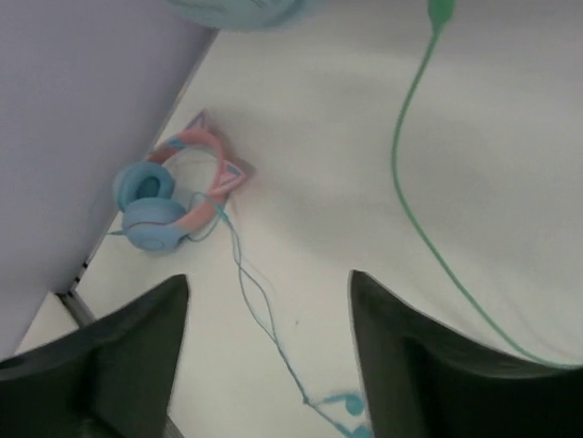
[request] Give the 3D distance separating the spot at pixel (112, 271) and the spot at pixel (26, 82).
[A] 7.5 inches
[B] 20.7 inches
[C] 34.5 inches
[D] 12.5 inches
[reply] D
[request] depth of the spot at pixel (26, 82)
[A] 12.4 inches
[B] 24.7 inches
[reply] B
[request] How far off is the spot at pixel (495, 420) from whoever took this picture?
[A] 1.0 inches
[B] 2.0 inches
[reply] B
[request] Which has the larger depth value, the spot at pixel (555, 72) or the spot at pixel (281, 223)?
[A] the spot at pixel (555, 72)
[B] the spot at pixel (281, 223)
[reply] B
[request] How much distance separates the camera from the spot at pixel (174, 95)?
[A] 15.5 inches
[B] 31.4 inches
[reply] B
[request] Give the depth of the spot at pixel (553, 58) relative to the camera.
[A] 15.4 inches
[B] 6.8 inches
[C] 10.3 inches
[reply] A
